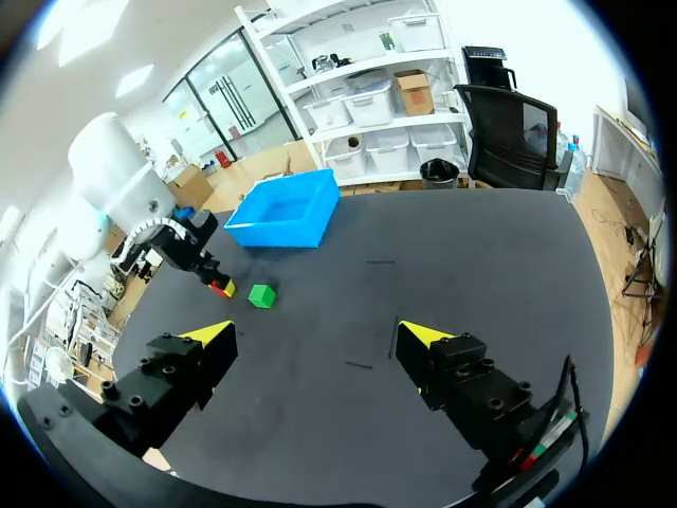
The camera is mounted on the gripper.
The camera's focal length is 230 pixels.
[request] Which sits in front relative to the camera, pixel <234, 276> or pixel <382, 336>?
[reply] Looks like pixel <382, 336>.
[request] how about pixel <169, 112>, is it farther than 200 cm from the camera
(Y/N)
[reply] Y.
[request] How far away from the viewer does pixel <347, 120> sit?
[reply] 131 cm or so.
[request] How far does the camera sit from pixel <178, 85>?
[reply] Depth: 282 cm.
